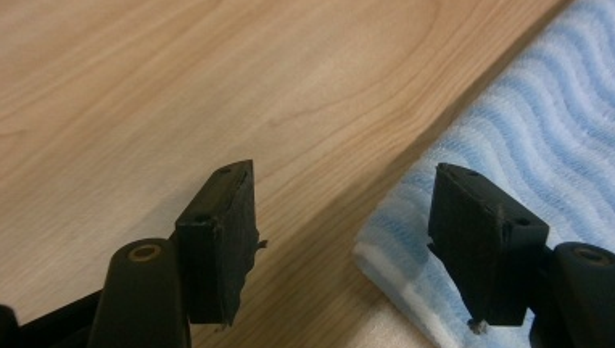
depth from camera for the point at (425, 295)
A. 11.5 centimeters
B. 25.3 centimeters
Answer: A
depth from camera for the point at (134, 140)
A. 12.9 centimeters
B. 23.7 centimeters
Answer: A
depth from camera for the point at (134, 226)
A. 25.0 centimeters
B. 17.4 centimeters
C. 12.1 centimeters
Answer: C
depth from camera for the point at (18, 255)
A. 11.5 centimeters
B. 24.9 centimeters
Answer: A
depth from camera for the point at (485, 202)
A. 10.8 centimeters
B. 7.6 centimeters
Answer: B
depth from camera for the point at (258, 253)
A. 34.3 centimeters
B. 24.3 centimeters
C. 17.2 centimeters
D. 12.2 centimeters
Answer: D
